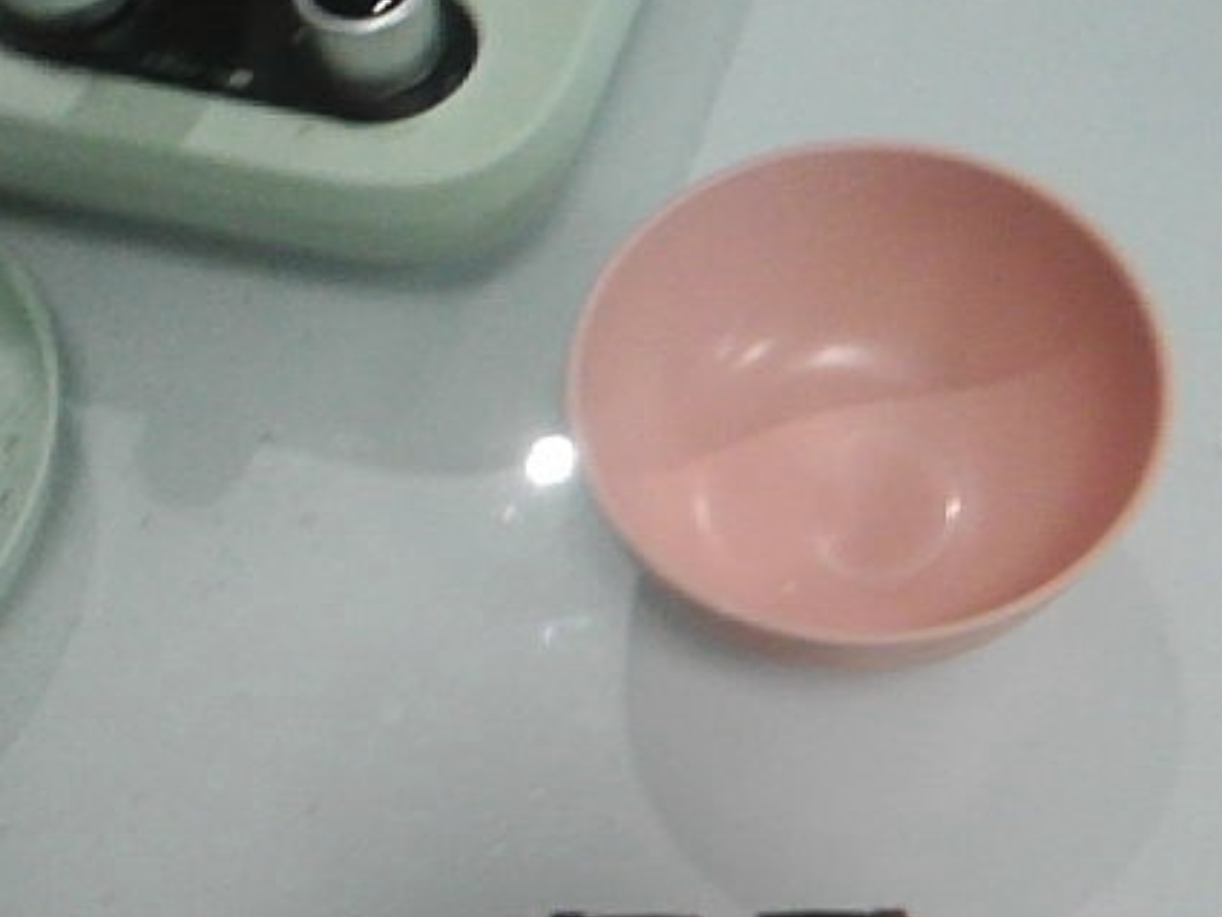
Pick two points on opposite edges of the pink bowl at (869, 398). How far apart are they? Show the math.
Actual size ~ 13.3 cm
Edges: (570, 398), (1163, 398)
Size in the image = 1163 - 570 = 593 px
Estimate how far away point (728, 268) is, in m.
0.351
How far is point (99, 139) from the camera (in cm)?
35.4
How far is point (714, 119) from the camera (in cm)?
43.4
